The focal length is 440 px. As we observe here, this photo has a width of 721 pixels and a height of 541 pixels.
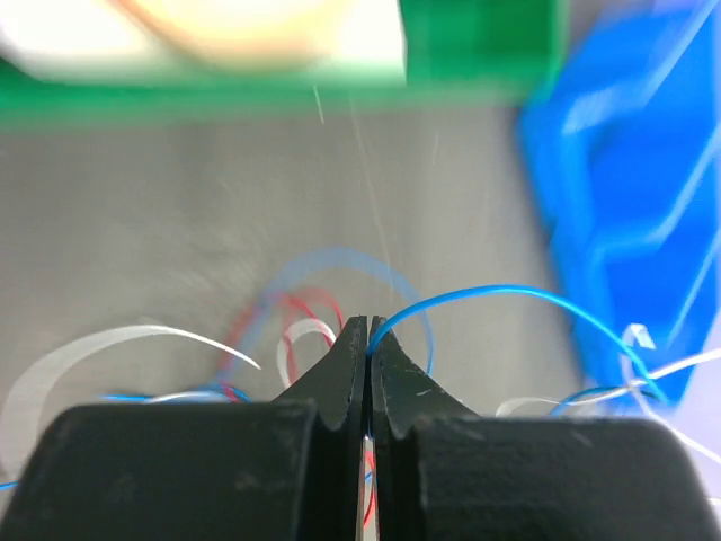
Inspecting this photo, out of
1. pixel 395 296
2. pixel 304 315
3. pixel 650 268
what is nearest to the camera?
pixel 304 315

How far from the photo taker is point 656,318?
48.6 centimetres

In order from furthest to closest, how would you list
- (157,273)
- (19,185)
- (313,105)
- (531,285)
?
(531,285) > (313,105) > (157,273) > (19,185)

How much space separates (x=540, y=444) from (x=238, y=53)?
217 millimetres

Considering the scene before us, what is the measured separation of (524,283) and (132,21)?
0.419 m

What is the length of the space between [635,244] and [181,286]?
407 mm

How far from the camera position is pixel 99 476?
1.22 inches

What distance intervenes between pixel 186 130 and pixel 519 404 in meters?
0.461

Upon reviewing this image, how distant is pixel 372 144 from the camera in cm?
30.9

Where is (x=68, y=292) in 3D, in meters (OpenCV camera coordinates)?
(-0.139, 0.010, 0.203)

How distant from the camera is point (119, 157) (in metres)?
0.208

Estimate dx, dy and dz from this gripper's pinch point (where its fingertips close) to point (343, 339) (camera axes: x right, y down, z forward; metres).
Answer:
(-0.007, -0.001, -0.030)

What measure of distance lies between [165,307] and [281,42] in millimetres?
148

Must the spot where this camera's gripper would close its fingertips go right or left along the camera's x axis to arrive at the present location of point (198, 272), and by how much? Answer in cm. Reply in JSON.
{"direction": "left", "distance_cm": 9.3}

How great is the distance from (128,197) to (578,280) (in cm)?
43.9

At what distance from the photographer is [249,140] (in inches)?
9.81

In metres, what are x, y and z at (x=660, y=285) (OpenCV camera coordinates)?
(0.349, 0.017, 0.516)

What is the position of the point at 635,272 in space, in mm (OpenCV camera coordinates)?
(339, 1, 548)

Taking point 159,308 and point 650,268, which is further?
point 650,268

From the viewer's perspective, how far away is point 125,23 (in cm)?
17.5

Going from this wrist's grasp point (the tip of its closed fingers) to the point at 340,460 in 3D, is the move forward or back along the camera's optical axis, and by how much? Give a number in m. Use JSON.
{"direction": "back", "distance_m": 0.100}

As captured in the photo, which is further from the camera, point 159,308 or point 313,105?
point 313,105

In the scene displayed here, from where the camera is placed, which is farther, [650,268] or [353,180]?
[650,268]

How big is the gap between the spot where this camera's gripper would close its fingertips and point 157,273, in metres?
0.136

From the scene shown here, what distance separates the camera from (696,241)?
55.4 cm

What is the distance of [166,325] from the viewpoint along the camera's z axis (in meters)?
0.235

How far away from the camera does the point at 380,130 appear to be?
1.021 ft
